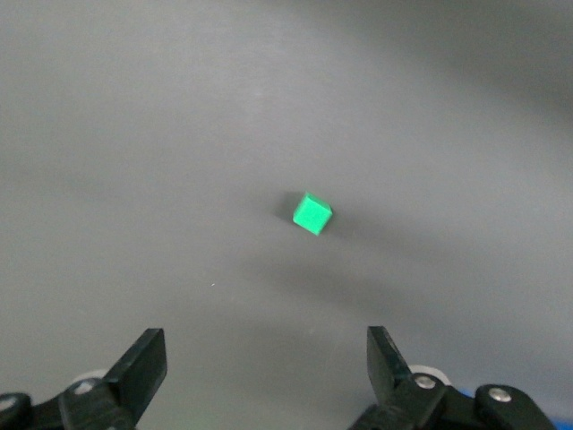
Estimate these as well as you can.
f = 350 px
Q: Can you tell how far the spot at pixel column 136, row 119 is from the camera? (Unit: mm)
A: 437
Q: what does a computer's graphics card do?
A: it handles the work of drawing images and video for the screen.
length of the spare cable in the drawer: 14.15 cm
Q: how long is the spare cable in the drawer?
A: 14.15 cm
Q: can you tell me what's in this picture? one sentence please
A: a small green cube sits on a plain grey surface, with the black fingers of a gripper poking in at the bottom.
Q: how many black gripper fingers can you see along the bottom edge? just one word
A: two
